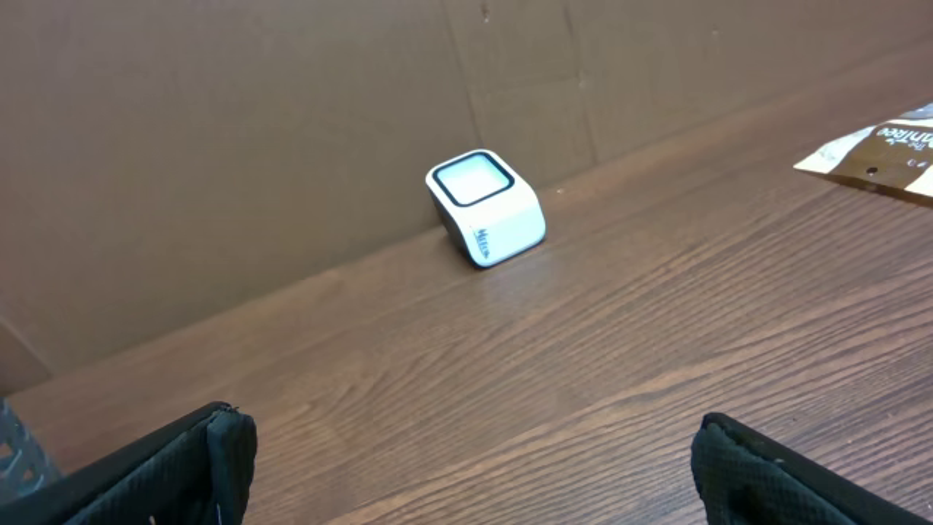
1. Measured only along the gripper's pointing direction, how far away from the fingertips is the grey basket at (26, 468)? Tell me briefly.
Roughly 13.5 centimeters ahead of the tips.
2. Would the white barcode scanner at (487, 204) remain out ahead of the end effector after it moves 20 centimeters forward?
yes
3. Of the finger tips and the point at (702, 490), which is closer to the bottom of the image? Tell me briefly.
The point at (702, 490) is nearer the bottom of the image than the finger tips.
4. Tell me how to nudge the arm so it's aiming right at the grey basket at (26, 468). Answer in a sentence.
That's 27.5 centimeters to the left and 17.1 centimeters down.
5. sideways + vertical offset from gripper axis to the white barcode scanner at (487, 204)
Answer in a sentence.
Aligning the claw with the white barcode scanner at (487, 204) in the gripper's own frame takes 1.9 centimeters to the right and 8.7 centimeters down.
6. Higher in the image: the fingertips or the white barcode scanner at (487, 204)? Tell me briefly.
In the image, the white barcode scanner at (487, 204) appears higher than the fingertips.
